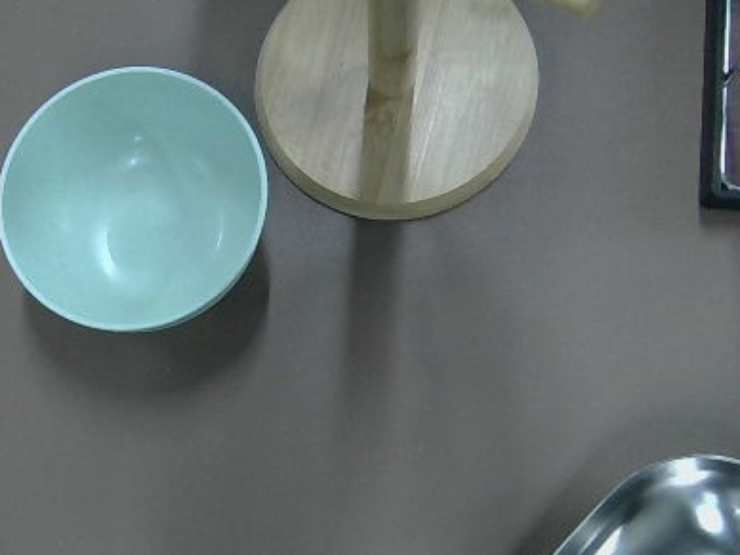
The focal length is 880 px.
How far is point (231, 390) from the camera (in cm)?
46.8
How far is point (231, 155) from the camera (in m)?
0.446
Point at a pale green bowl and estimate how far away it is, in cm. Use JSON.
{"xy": [134, 195], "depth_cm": 47.9}
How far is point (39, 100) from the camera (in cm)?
50.3
